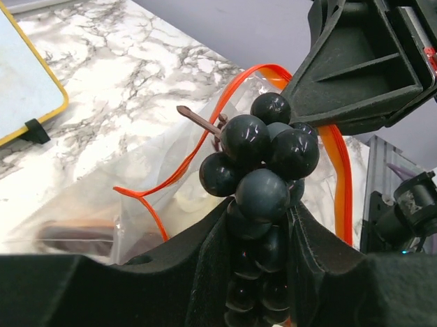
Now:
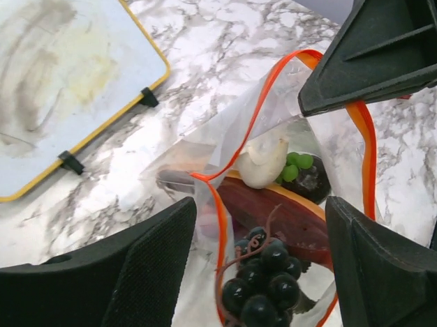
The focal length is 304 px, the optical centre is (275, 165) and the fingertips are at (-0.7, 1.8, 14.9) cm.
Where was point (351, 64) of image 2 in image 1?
[323, 85]
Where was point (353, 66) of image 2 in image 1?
[325, 87]
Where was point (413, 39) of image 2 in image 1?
[379, 66]
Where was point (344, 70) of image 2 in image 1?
[317, 90]
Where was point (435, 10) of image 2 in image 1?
[398, 41]
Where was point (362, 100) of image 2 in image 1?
[335, 124]
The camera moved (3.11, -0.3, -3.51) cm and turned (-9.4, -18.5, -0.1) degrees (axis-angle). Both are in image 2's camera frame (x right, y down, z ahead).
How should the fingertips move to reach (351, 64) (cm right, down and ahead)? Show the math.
In image 1: (323, 85)
Lens distortion: small
Corrected for the turn = (323, 85) rotated by (9.4, 18.5, 0.1) degrees = (441, 15)
Disparity in x = 441 − 351 = 90 px
Pixels from centre = 441 − 275 = 166 px
Depth = (focal length × move right − pixels from centre × move ahead) ÷ disparity = (304 × 3.11 − 166 × (-3.51)) ÷ 90 = (945.44 − (-582.66)) ÷ 90 = 1528.1 ÷ 90 = 17.0 cm
Right of the camera = (x − centre x) × depth ÷ focal length = (351 − 275) × 17.0 ÷ 304 = 4.2 cm
Down from the camera = (y − centre y) × depth ÷ focal length = (64 − 165) × 17.0 ÷ 304 = -5.6 cm
Offset = (right, down, depth) − fingertips = (4.2, -5.6, 17.0) − (-0.7, 1.8, 14.9) = (4.9, -7.4, 2.1) cm
If I closed now, would that point be between the fingertips? no
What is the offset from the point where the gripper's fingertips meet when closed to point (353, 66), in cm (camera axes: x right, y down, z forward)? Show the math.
In image 1: (325, 87)
Lens distortion: small
Corrected for the turn = (325, 87) rotated by (9.4, 18.5, 0.1) degrees = (443, 17)
Disparity in x = 443 − 353 = 90 px
Pixels from centre = 443 − 275 = 168 px
Depth = (focal length × move right − pixels from centre × move ahead) ÷ disparity = (304 × 3.11 − 168 × (-3.51)) ÷ 90 = (945.44 − (-589.68)) ÷ 90 = 1535.12 ÷ 90 = 17.1 cm
Right of the camera = (x − centre x) × depth ÷ focal length = (353 − 275) × 17.1 ÷ 304 = 4.4 cm
Down from the camera = (y − centre y) × depth ÷ focal length = (66 − 165) × 17.1 ÷ 304 = -5.6 cm
Offset = (right, down, depth) − fingertips = (4.4, -5.6, 17.1) − (-0.7, 1.8, 14.9) = (5.1, -7.4, 2.2) cm
If I closed now, would that point be between the fingertips? no
